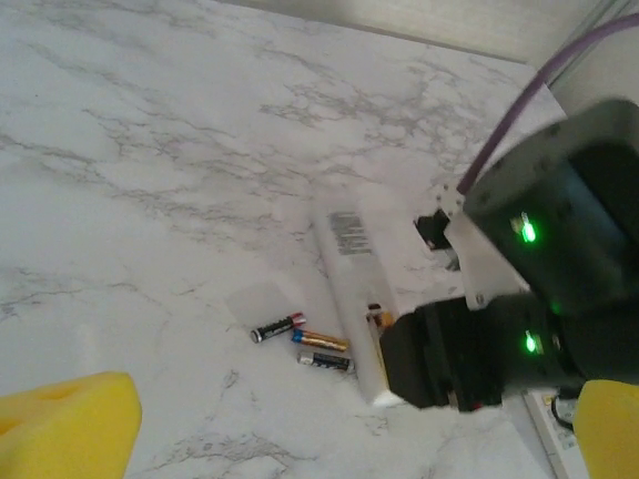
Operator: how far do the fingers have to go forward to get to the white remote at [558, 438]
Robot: Approx. 18 cm.
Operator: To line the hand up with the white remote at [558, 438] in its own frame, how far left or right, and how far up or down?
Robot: Move the gripper 17 cm right and 24 cm down.
